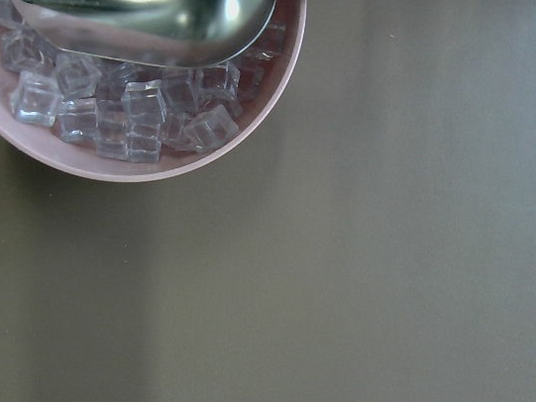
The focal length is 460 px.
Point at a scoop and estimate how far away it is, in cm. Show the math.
Pixel: (163, 31)
Edges: (38, 31), (261, 31)
Apparent size = 261 − 38 = 223 px
True size ≈ 13.1 cm
Distance = focal length × true size ÷ apparent size = 460 × 13.1 ÷ 223 = 27.0 cm
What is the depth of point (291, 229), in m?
0.355
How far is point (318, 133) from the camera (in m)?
0.352
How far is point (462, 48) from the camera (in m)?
0.356
